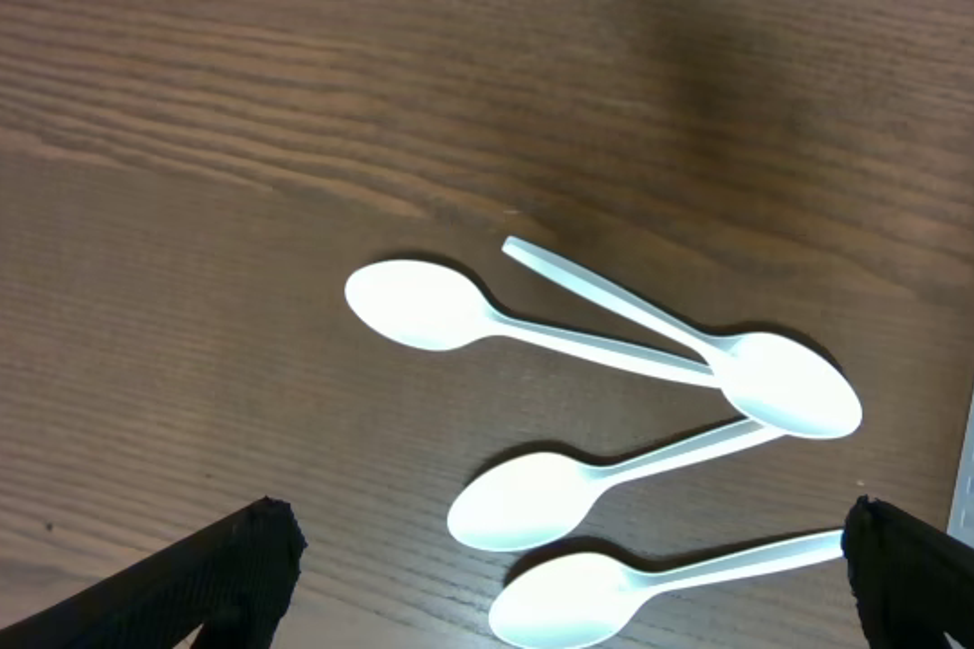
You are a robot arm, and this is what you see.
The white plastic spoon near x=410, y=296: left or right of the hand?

Left

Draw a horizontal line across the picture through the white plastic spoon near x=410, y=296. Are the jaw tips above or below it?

Below

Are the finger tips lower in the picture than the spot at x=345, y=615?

No

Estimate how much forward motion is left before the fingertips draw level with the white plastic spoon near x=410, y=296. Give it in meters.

0.17 meters

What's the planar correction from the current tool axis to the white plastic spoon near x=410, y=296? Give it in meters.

0.07 meters to the left / 0.03 meters down

